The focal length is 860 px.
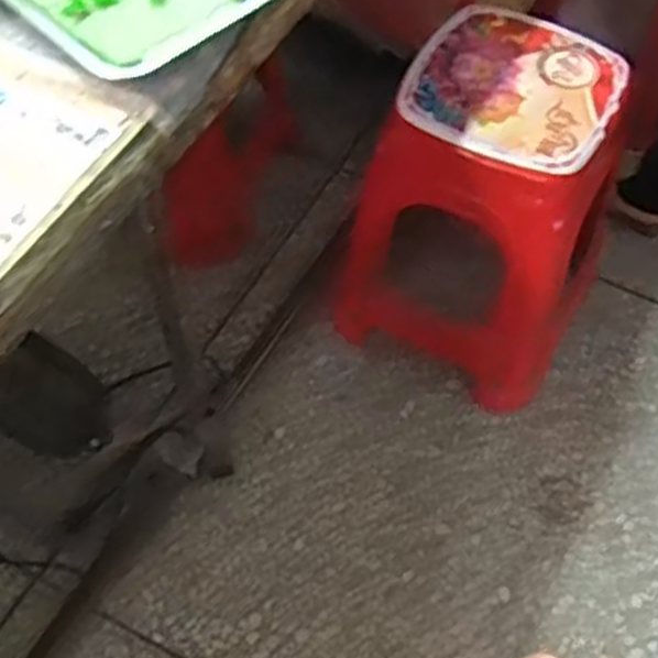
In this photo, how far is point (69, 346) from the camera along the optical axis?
1438mm

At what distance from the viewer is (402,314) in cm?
133.7

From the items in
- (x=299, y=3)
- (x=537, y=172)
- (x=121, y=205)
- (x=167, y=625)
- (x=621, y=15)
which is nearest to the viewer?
(x=121, y=205)

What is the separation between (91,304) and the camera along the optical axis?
4.892 ft

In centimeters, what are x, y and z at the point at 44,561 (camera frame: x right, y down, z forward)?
(-41.2, 34.0, 126.6)

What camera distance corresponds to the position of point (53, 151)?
29.36 inches

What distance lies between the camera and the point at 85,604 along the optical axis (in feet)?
4.051

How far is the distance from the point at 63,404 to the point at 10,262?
1.746 ft

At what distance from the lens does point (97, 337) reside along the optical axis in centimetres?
145.5

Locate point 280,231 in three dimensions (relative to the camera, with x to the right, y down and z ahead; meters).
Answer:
(-0.082, -0.164, 1.500)

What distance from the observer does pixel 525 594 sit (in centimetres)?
124.1

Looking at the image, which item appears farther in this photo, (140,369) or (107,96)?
(140,369)

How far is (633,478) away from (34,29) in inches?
40.42

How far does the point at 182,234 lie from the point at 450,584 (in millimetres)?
684

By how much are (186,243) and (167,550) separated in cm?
47.9

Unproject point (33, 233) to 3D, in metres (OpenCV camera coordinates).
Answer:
(-0.233, -0.074, 0.708)

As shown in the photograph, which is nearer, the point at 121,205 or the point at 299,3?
the point at 121,205

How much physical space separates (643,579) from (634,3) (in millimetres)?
878

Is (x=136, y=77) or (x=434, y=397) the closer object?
(x=136, y=77)

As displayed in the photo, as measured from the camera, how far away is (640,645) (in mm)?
1187

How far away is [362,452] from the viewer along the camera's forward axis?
4.442 feet

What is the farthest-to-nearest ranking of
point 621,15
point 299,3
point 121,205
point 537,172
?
point 621,15, point 537,172, point 299,3, point 121,205

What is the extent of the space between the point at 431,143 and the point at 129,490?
2.056ft
